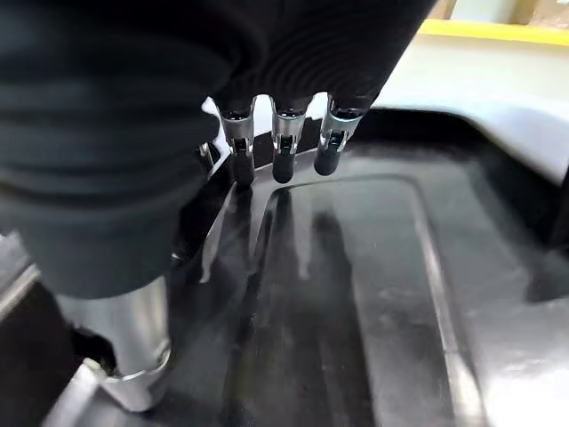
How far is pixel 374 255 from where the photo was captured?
5.54 inches

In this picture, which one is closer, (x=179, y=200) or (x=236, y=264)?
(x=179, y=200)

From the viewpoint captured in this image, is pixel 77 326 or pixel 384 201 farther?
pixel 384 201

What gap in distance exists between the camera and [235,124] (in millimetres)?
133

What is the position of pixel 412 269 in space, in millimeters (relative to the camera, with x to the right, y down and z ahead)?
(67, 20, 133)

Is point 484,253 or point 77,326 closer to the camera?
point 77,326

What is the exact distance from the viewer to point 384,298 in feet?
0.412

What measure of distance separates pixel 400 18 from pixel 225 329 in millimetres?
121

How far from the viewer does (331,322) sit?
0.121m

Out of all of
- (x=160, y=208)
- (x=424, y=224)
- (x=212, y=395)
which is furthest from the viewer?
(x=424, y=224)

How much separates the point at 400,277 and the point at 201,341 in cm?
9.5

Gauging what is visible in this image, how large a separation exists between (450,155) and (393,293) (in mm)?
119

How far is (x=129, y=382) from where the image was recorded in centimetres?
8.3

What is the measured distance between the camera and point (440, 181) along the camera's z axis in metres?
0.170

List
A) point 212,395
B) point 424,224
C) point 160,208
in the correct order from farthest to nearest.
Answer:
1. point 424,224
2. point 212,395
3. point 160,208

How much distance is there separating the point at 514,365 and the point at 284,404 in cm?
8.6

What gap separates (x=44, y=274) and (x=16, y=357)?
0.079 meters

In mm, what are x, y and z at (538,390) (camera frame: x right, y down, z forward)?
(94, 57, 97)

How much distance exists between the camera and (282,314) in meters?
0.126

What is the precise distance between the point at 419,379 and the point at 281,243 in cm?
8.3

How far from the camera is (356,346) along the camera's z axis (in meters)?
0.114

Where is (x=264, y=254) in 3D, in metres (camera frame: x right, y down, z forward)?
(-0.003, 0.015, 0.148)

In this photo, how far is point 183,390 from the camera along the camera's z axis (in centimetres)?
10.9
